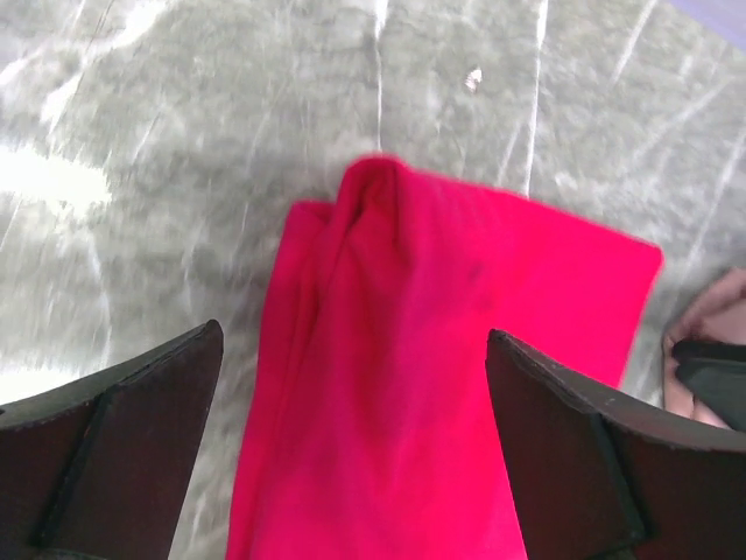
Input: Could you estimate how far the cloth at x=371, y=460 is from the camera?
(A) 0.211m (B) 0.108m
Output: (A)
Input: For alignment with the cloth at x=371, y=460, what lateral step should the arm take?
Output: 0.006m to the right.
